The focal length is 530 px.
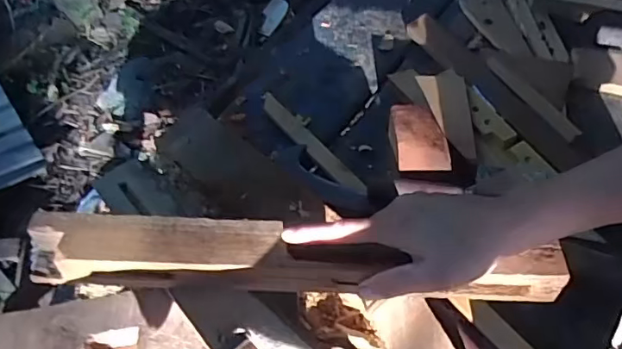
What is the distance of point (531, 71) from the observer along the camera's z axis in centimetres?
85.3

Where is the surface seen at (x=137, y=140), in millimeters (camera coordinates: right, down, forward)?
(-514, -102, 1565)

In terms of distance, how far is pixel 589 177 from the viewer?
0.37 m

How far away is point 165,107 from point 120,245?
4.219 feet

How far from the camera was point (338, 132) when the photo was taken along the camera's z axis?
0.83 meters

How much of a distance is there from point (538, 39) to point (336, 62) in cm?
35.4

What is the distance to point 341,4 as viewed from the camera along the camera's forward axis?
1024 mm

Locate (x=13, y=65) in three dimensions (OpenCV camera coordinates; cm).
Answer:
(-96.6, -35.3, 171.4)

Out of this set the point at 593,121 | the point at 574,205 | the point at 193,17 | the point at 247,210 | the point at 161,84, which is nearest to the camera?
the point at 574,205

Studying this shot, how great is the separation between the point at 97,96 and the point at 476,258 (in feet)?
5.22

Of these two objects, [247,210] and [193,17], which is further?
[193,17]

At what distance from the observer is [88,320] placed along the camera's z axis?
48.0 cm

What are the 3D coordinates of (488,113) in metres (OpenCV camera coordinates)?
(0.271, -0.094, 0.805)

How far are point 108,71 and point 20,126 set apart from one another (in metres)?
0.33

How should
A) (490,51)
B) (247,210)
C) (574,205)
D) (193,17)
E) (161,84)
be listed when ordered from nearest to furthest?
(574,205), (247,210), (490,51), (161,84), (193,17)

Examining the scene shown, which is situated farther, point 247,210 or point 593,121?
point 593,121

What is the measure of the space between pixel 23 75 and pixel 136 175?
4.799 ft

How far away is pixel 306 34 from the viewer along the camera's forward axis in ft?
3.33

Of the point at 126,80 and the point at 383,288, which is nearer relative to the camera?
the point at 383,288

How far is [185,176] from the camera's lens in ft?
2.00

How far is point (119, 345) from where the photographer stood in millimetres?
494

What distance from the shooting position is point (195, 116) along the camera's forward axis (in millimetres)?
662

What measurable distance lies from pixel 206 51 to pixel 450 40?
3.641 feet
